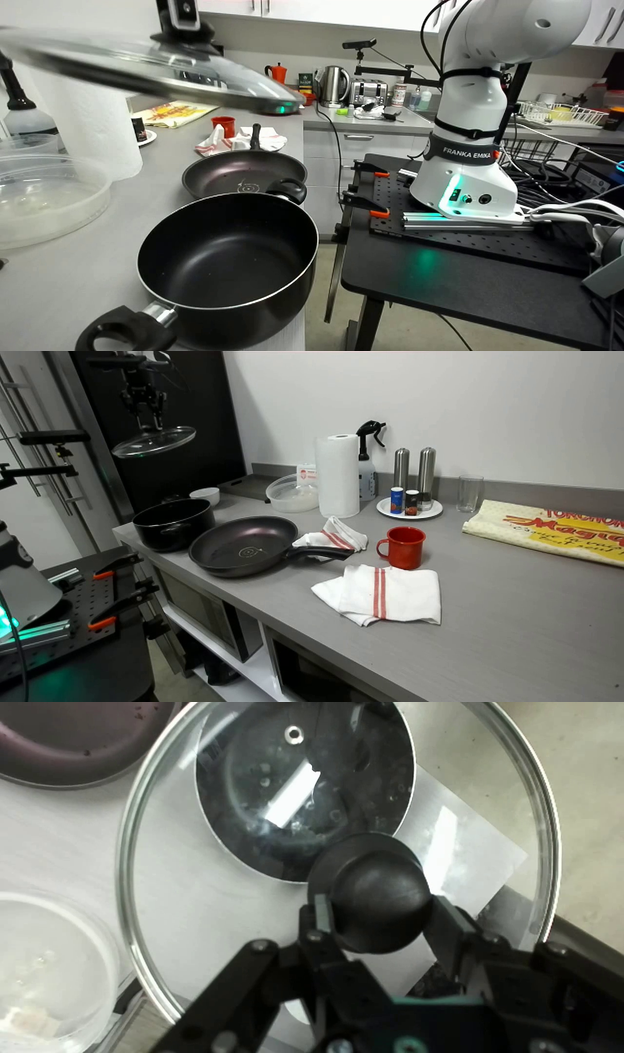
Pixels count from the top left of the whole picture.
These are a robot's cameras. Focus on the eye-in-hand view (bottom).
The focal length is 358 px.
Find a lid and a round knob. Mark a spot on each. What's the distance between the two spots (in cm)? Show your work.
Lid: pixel (224, 912), depth ≈ 54.5 cm
Round knob: pixel (385, 897), depth ≈ 15.2 cm
Difference across the image ≈ 17.1 cm
Depth difference = 54.5 - 15.2 = 39.3 cm
Straight-line distance = √(difference across the image² + depth difference²) = √(17.1² + 39.3²) = 42.9 cm
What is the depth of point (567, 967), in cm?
11.0
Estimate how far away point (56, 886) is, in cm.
50.7
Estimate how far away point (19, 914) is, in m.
0.493
